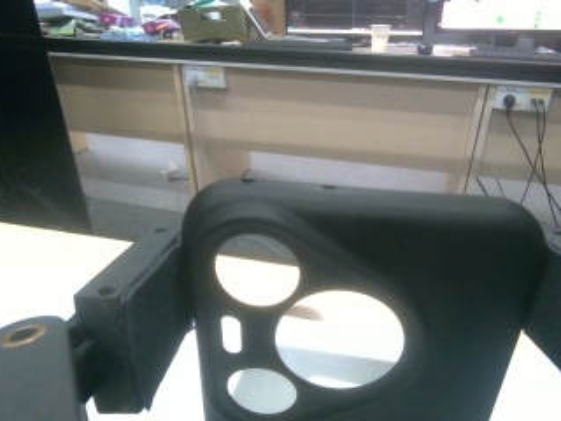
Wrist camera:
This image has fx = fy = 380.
The distance between the lens and pixel (x=518, y=162) is 1.33 metres.
From the camera, pixel (x=95, y=30) is more distant than pixel (x=444, y=51) by 0.37 metres.
Of pixel (x=139, y=71) and pixel (x=447, y=209), the one sitting further away is pixel (x=139, y=71).
The 3D distance between pixel (x=444, y=51) and pixel (x=30, y=197) comes to 1.62 metres.
The estimated distance from pixel (x=518, y=162) to pixel (x=447, y=209) is 1.53 metres.
For pixel (x=30, y=197) versus pixel (x=162, y=165), the deeper object is pixel (x=162, y=165).
